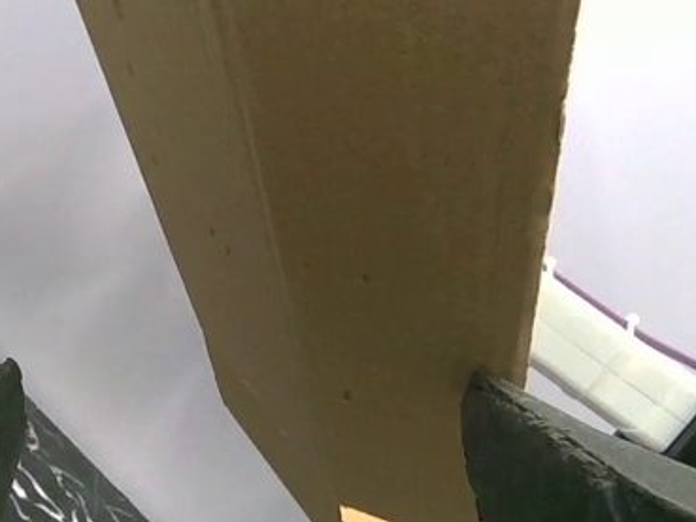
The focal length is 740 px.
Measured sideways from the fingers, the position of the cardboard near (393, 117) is 2 cm right.
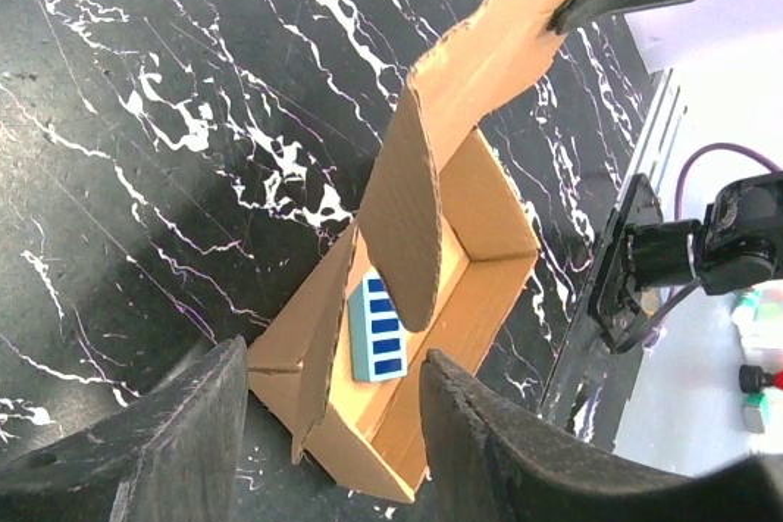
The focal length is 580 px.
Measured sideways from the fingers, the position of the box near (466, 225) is 8 cm right.
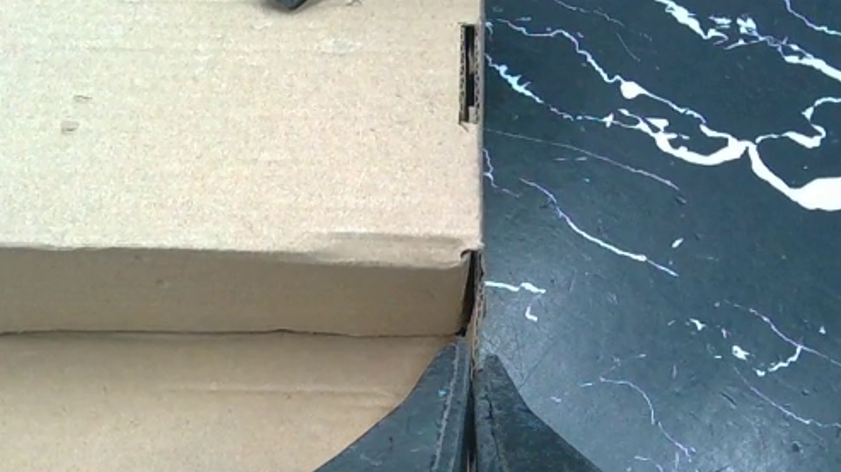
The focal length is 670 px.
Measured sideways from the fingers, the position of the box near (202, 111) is 6 cm left.
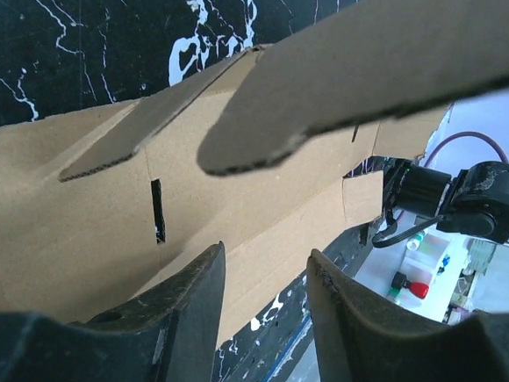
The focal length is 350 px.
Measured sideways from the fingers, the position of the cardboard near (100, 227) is 6 cm left.
